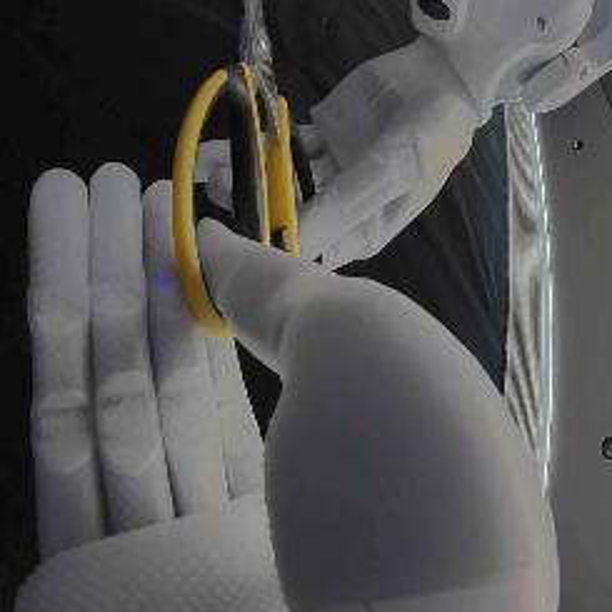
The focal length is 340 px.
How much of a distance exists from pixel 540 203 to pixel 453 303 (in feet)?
3.141

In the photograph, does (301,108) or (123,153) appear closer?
(123,153)

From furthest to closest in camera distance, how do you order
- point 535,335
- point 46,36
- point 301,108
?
point 535,335 → point 301,108 → point 46,36

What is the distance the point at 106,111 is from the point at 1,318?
13.22 inches

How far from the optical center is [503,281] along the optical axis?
1.564 m

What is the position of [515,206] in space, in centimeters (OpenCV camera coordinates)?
(121.6, -47.9, 172.3)

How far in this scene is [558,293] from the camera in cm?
135.1

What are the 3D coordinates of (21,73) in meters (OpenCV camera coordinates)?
(-0.487, -0.336, 0.408)

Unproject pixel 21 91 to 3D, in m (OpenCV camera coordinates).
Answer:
(-0.478, -0.306, 0.408)

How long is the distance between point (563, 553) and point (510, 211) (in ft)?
4.768

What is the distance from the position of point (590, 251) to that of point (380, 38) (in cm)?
123.8

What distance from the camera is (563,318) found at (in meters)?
1.286

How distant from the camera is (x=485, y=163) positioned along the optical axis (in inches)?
64.99

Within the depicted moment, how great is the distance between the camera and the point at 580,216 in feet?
4.564

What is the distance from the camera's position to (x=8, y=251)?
1.239 feet

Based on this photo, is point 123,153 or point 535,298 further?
point 535,298

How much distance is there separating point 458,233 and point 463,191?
0.700 feet

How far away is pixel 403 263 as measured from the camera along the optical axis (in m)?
1.032

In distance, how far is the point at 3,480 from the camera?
0.330 meters

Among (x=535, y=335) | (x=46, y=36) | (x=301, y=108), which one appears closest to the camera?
(x=46, y=36)

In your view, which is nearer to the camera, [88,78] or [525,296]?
[88,78]

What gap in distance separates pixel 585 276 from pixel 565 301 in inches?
5.64

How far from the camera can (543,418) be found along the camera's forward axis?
1162 millimetres
